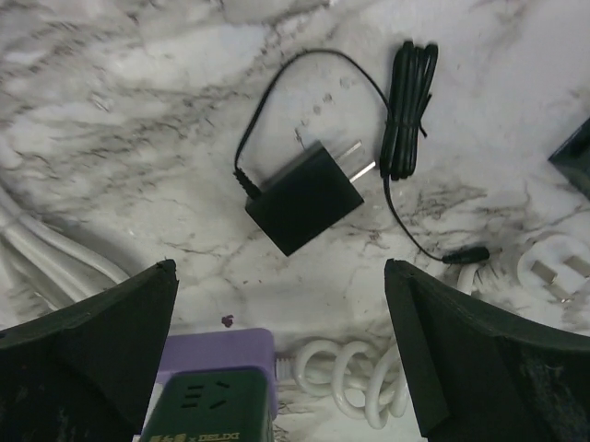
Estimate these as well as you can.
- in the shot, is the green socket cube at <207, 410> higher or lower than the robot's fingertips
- Lower
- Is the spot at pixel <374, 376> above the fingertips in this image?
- Nope
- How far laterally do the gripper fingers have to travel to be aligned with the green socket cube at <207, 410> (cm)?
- Left by 3.7 cm
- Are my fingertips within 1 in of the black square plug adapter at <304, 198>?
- Nope
